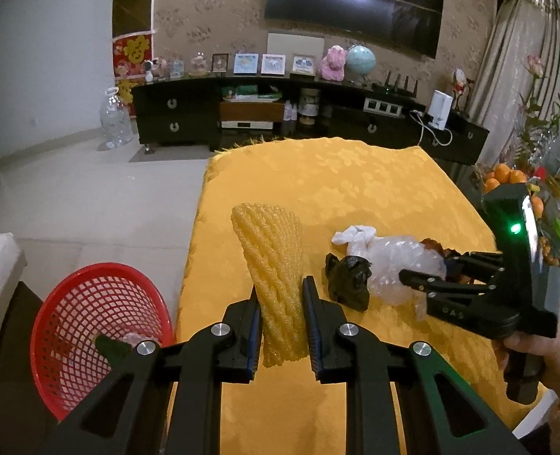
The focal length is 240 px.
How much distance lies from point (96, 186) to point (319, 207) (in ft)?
4.079

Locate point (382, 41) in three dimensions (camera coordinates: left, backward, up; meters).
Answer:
(-0.707, -1.184, 1.285)

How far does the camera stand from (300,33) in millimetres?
1173

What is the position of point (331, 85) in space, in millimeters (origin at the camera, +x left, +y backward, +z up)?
(-261, -1053, 719)

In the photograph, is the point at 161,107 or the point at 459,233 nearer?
the point at 459,233

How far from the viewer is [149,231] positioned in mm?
821

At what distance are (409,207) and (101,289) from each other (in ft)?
1.663

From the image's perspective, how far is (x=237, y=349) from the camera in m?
0.072

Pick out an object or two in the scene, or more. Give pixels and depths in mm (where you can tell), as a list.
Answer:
- yellow-clothed table [360,177]: 446 mm
- dark TV cabinet [172,115]: 1104 mm
- red mesh basket [98,267]
- yellow foam net sleeve [270,248]

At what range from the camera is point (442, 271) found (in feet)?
0.691

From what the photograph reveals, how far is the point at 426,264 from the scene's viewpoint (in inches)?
8.60

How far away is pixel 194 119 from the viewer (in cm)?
114.4

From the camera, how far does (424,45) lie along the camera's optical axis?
1.083 meters

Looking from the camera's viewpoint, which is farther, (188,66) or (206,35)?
(206,35)

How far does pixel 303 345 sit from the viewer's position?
9.3cm

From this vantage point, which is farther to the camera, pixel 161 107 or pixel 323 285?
pixel 161 107

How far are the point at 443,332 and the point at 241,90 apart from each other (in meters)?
1.331

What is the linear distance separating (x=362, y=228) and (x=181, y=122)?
47.25 inches
